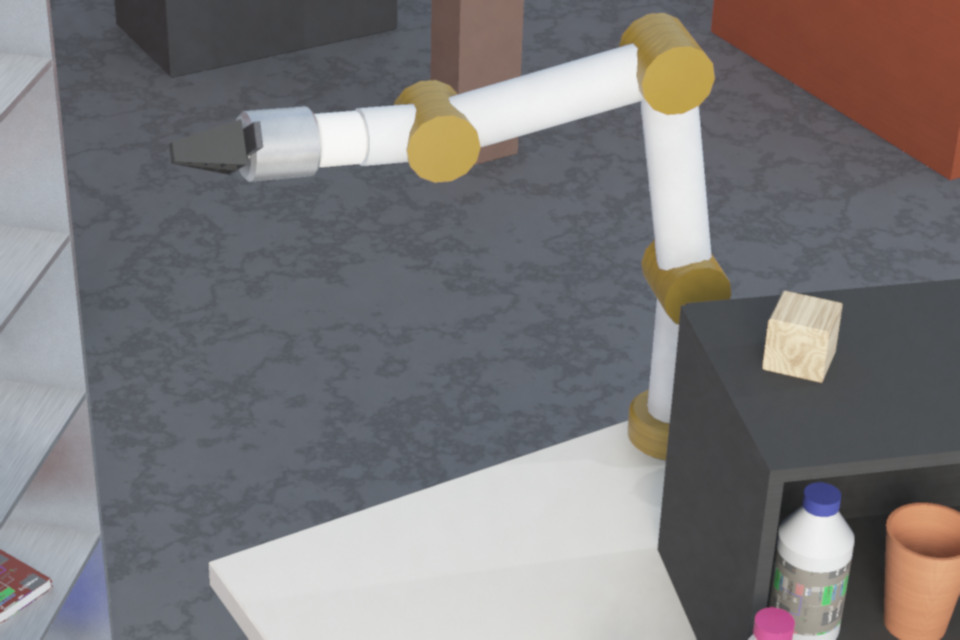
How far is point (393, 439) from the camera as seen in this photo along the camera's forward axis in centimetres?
302.8

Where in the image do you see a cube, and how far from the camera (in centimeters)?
(802, 336), 152.0 centimeters

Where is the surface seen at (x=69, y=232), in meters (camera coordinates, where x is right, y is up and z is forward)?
(-0.470, 0.100, 2.219)

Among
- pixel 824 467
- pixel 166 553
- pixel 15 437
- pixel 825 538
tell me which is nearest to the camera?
pixel 824 467

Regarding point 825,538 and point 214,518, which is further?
point 214,518

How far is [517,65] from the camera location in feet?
12.23

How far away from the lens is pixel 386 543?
5.796 ft

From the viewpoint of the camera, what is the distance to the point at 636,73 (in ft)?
5.46

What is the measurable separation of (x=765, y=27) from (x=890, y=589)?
2.69 meters

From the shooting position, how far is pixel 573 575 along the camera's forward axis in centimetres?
173.6

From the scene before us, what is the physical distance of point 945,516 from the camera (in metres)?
1.65

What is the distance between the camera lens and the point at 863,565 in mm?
1739

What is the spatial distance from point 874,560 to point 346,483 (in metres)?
1.31

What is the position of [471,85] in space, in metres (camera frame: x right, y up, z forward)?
(-0.016, 0.447, 3.693)

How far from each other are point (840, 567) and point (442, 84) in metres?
0.54

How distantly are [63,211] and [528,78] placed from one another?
0.74 meters

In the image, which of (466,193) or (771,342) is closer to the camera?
(771,342)

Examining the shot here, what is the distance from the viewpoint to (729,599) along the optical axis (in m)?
1.56
